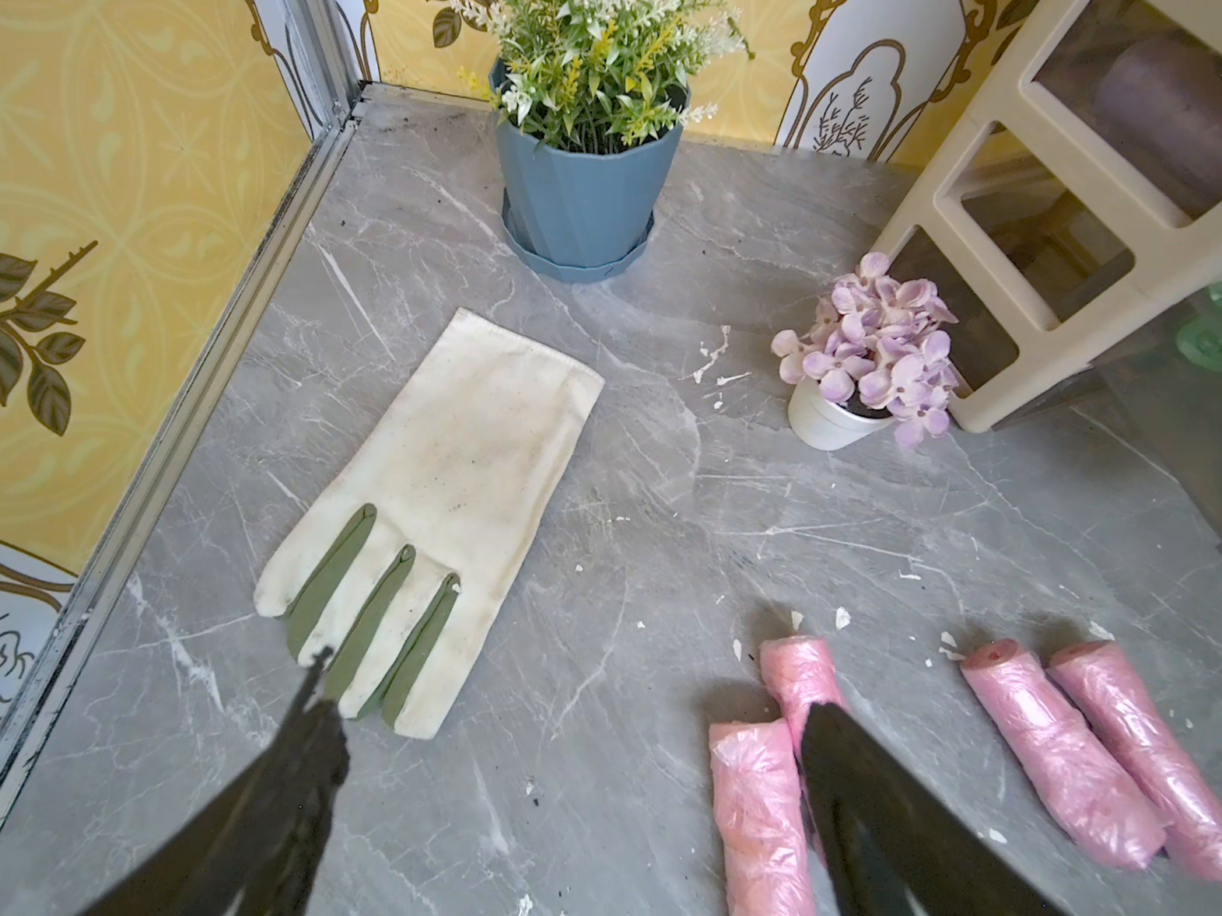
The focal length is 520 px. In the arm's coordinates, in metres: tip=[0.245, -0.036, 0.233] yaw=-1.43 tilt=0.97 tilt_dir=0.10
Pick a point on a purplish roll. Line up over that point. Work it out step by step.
Purplish roll: pixel (1181, 120)
Going straight down, the gripper lands at: (544, 736)
Error right in the image ≈ 0.300 m
Error up in the image ≈ 0.242 m
Image right, in the arm's axes = (cos(yaw), sin(yaw)) = (cos(-1.43), sin(-1.43)) = (0.140, -0.990)
Image up, in the arm's axes = (-sin(yaw), cos(yaw)) = (0.990, 0.140)
Move = error right × image right + error up × image up = 0.300 × (0.140, -0.990) + 0.242 × (0.990, 0.140) = (0.282, -0.263) m
Target = tip + move = (0.245, -0.036) + (0.282, -0.263) = (0.527, -0.299) m
Distance to move = √(0.282² + (-0.263)²) = 0.386 m
Lined up already (within 0.02 m)? 0.386 ≥ 0.02, so no
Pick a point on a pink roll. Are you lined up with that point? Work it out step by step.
Pink roll: pixel (798, 678)
Going straight down, the gripper lands at: (544, 736)
Error right in the image ≈ 0.135 m
Error up in the image ≈ 0.025 m
Image right, in the arm's axes = (cos(yaw), sin(yaw)) = (cos(-1.43), sin(-1.43)) = (0.140, -0.990)
Image up, in the arm's axes = (-sin(yaw), cos(yaw)) = (0.990, 0.140)
Move = error right × image right + error up × image up = 0.135 × (0.140, -0.990) + 0.025 × (0.990, 0.140) = (0.044, -0.130) m
Target = tip + move = (0.245, -0.036) + (0.044, -0.130) = (0.289, -0.166) m
Distance to move = √(0.044² + (-0.130)²) = 0.137 m
Lined up (within 0.02 m)? 0.137 ≥ 0.02, so no
